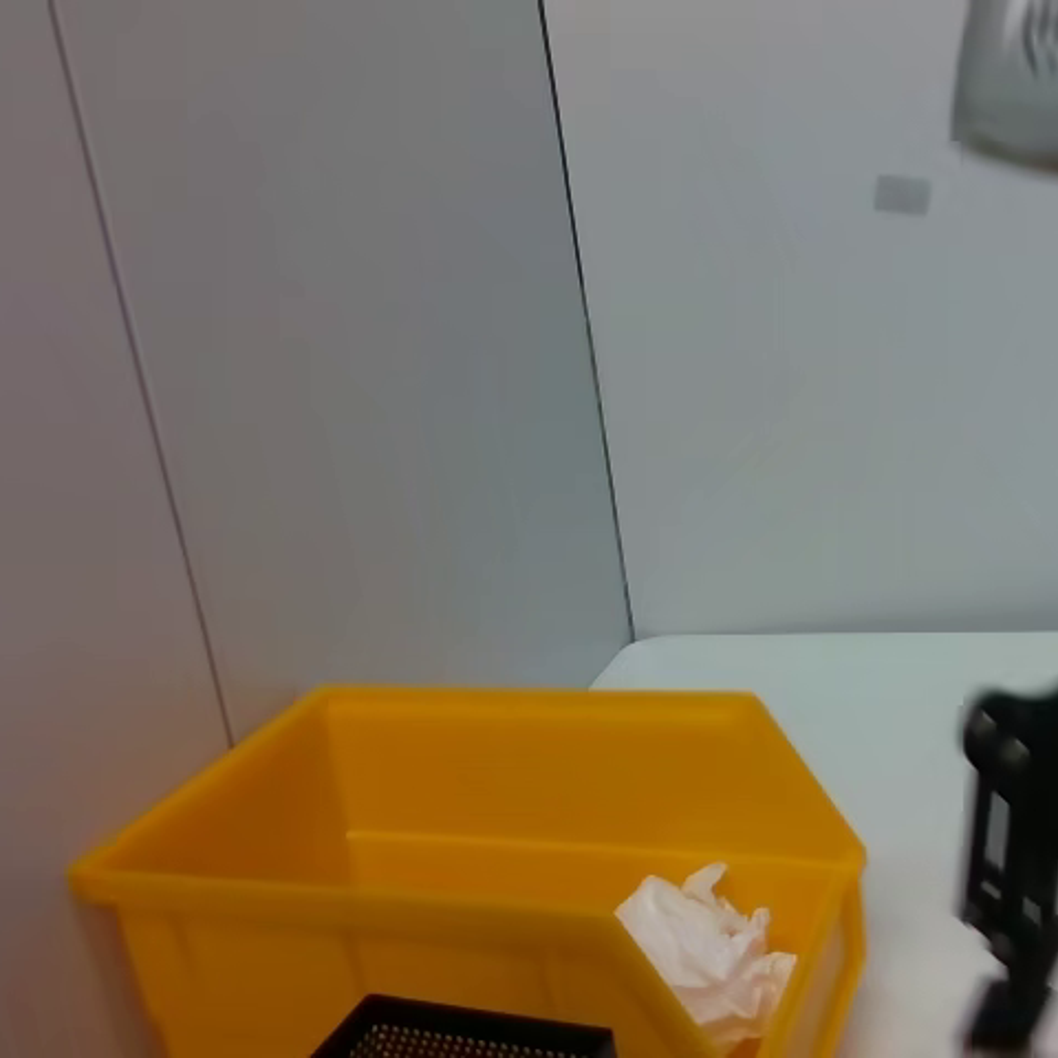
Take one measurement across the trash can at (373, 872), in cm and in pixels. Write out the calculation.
Physical size ≈ 25.4 cm
Endpoints: (71, 872), (862, 872)
Size in the image = 862 − 71 = 791 px
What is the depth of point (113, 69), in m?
0.45
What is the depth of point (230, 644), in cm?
49.3
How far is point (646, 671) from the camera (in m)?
0.83
